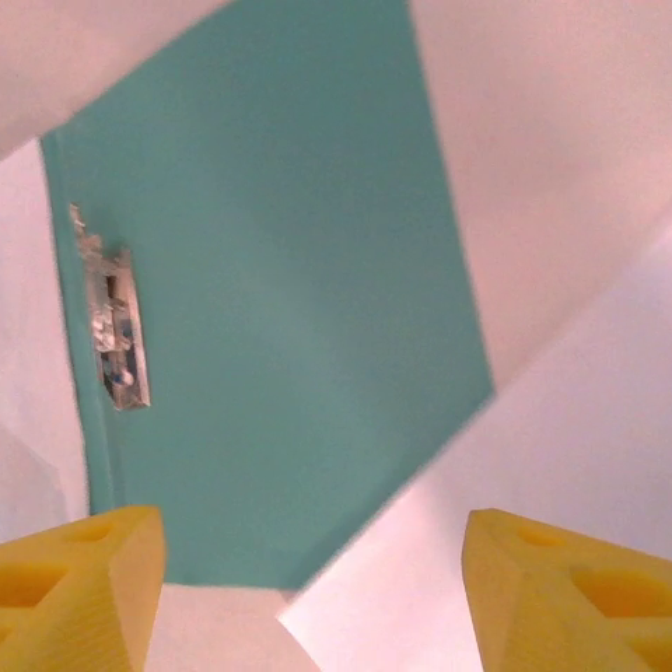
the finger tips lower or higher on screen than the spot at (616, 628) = higher
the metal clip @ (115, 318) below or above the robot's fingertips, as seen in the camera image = above
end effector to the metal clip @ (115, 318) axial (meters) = 0.239
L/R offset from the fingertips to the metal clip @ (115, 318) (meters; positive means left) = +0.122
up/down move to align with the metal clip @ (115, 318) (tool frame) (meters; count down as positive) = +0.071
